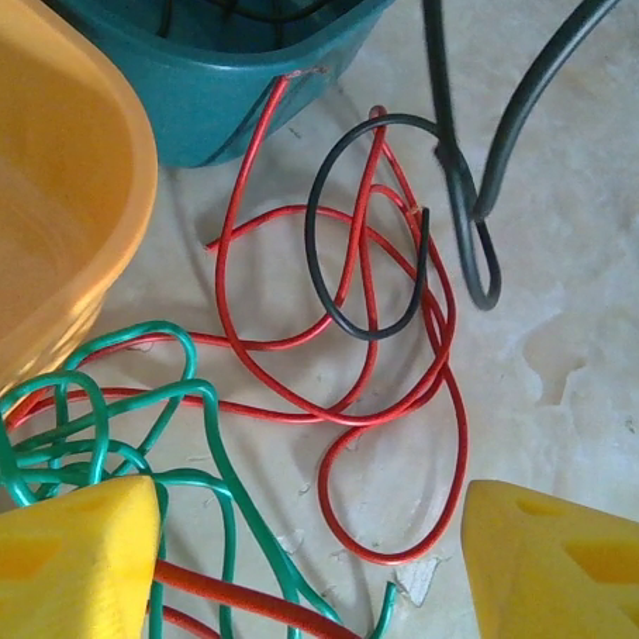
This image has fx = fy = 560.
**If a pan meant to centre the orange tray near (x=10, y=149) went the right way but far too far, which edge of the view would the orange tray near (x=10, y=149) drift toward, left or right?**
Right

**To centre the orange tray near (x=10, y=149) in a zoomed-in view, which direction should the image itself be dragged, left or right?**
Right

